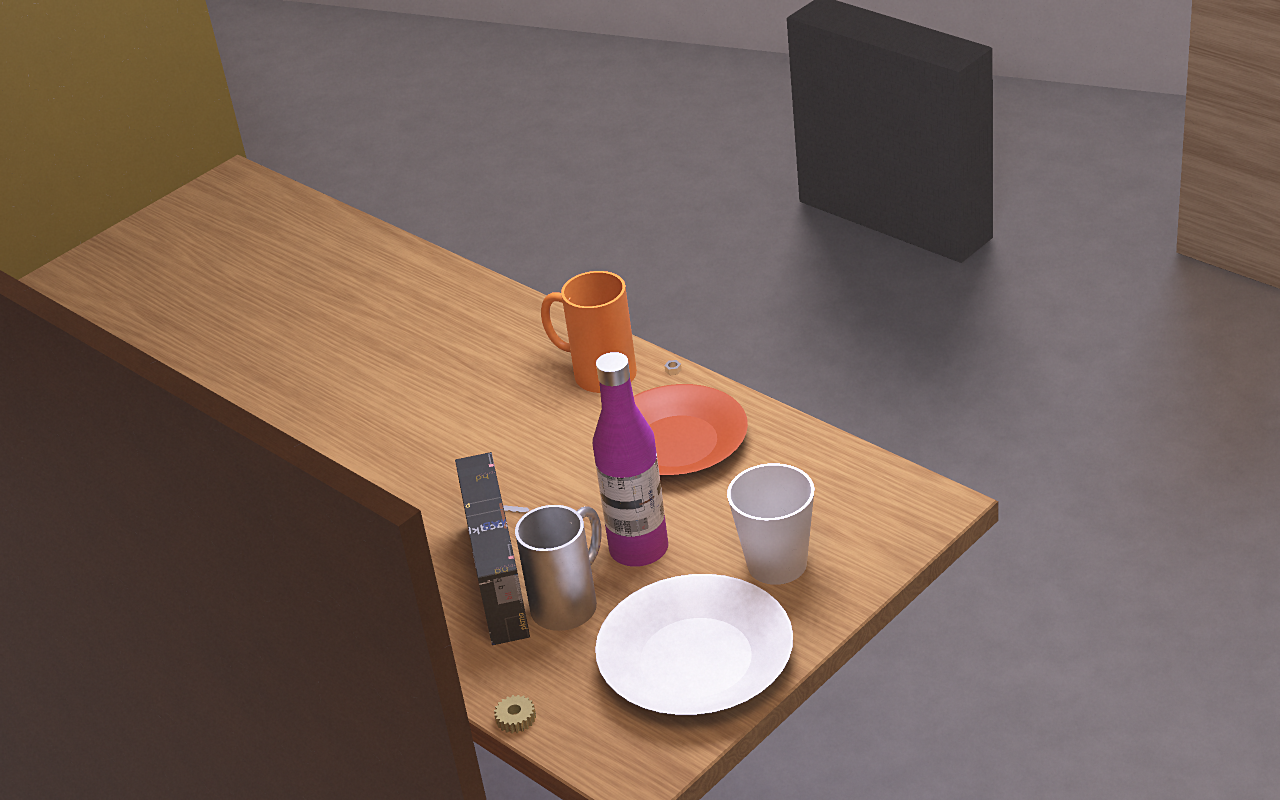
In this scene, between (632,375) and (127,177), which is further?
(127,177)

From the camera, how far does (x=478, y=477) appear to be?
2019 mm

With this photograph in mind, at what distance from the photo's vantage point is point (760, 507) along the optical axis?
2.000 m

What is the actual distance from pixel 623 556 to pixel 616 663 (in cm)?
15.1

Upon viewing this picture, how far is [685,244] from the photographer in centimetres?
412.6

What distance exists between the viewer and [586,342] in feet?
7.266

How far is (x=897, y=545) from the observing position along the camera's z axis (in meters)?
2.008

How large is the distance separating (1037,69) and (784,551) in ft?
9.089

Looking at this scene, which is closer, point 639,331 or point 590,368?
point 590,368

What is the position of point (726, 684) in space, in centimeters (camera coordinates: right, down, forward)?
(7.9, 26.1, 187.9)

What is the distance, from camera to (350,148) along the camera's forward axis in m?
4.578

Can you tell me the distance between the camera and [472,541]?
1.944 m

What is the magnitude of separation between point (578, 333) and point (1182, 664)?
4.344 feet

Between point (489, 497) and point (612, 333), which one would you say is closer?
point (489, 497)

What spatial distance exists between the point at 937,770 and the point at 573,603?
1185 millimetres

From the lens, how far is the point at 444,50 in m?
4.900

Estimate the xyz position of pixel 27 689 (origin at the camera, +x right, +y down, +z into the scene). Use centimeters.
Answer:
(-65.9, 31.1, 220.2)
